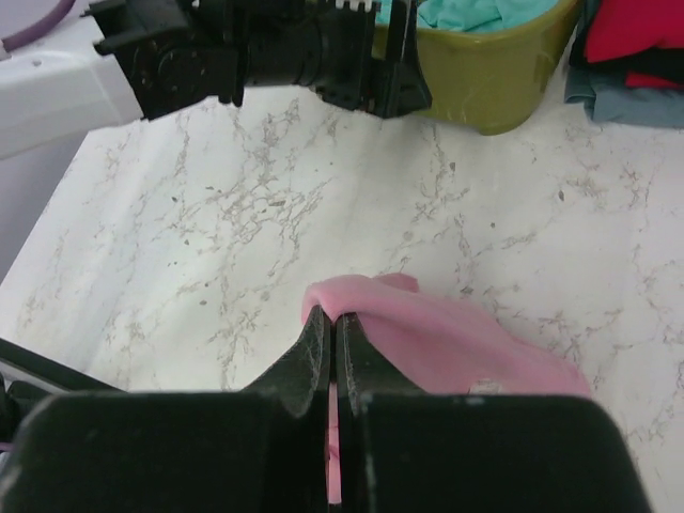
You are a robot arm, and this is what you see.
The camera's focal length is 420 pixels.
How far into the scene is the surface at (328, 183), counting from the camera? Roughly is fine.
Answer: 57 cm.
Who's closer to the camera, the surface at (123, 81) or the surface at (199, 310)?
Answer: The surface at (123, 81).
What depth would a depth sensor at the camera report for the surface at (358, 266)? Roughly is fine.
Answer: 51 cm.
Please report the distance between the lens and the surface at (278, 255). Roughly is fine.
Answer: 55 cm.
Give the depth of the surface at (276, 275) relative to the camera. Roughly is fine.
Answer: 54 cm.
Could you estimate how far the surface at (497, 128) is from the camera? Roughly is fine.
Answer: 50 cm.
